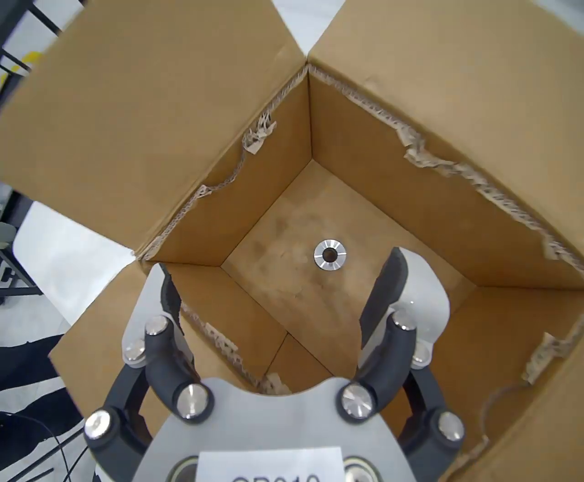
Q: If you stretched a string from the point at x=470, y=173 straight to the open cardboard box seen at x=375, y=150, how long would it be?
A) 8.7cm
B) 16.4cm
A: A
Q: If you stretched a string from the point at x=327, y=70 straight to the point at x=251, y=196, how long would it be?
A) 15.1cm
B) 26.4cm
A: A
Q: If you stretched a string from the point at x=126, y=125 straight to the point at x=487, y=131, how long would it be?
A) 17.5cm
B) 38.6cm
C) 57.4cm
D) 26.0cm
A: D
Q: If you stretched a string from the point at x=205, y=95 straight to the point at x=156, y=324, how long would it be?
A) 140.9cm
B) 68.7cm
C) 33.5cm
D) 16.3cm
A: D
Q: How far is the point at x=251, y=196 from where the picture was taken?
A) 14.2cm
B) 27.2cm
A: B
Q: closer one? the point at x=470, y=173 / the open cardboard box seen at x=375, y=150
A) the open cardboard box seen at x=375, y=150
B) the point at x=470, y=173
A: B
